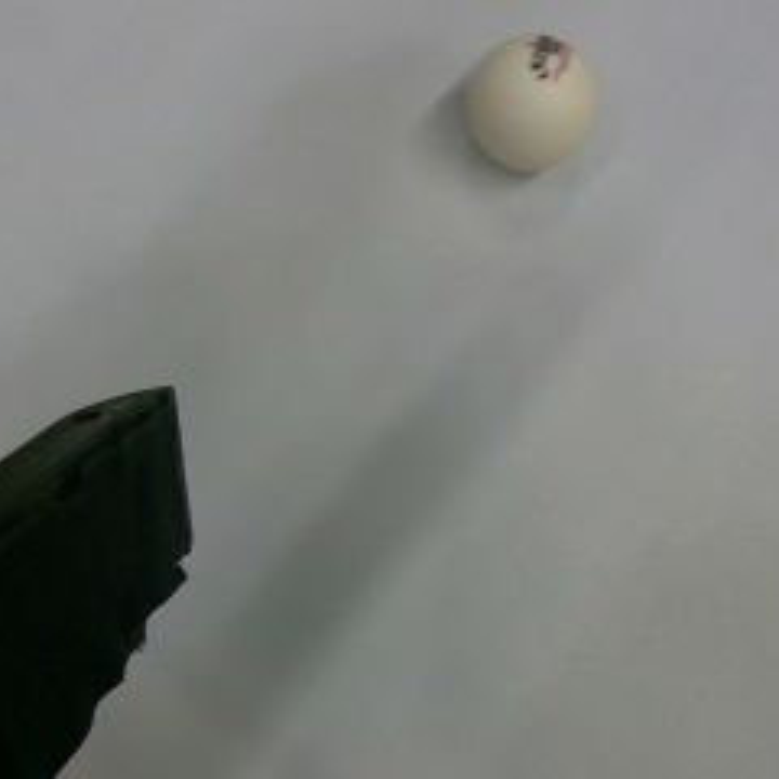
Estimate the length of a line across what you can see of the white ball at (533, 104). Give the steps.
True size: about 4.0 cm
Edges: (464, 118), (594, 92)
Size in pixels = sqrt((594 - 464)^2 + (118 - 92)^2) = 133 px
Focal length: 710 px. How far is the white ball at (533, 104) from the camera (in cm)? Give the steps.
Distance = focal length * true size / size in pixels = 710 * 4.0 / 133 = 21.4 cm
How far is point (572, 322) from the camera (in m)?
0.232
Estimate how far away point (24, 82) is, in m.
0.227
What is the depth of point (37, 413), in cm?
21.2
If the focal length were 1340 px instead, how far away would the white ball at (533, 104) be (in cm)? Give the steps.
Distance = focal length * true size / size in pixels = 1340 * 4.0 / 133 = 40.3 cm
